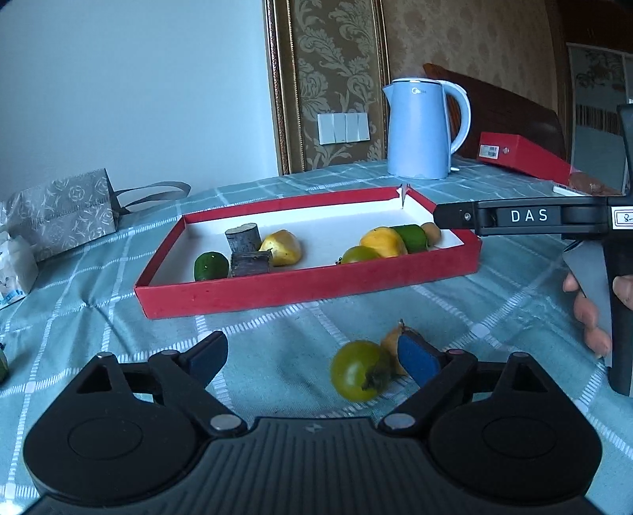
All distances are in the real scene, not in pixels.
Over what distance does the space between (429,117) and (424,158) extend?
9.6 centimetres

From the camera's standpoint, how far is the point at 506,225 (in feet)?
0.470

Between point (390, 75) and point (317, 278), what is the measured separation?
0.883m

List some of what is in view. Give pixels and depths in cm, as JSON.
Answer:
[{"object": "round green fruit", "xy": [359, 375], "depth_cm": 14.4}, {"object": "teal checked desk", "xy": [277, 337], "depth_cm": 21.2}, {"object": "shallow red cardboard box", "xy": [301, 287], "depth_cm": 23.4}]

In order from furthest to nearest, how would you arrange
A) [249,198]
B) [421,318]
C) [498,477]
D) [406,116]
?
1. [406,116]
2. [249,198]
3. [421,318]
4. [498,477]

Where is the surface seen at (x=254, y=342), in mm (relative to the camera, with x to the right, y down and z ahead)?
(-42, 57, 208)

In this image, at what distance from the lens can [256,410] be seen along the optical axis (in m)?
0.154

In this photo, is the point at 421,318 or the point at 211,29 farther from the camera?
the point at 211,29

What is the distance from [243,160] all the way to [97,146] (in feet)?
1.336

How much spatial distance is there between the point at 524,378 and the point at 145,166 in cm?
81.2

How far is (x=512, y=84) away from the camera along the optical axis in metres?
1.223

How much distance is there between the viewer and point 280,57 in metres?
0.632

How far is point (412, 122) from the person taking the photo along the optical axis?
22.58 inches

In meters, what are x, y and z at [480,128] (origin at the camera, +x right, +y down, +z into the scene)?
(0.738, -0.595, 1.055)

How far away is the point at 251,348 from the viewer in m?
0.203

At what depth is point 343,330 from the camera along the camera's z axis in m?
0.213

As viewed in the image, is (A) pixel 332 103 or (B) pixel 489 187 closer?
(B) pixel 489 187

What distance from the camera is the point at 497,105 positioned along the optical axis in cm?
110.3
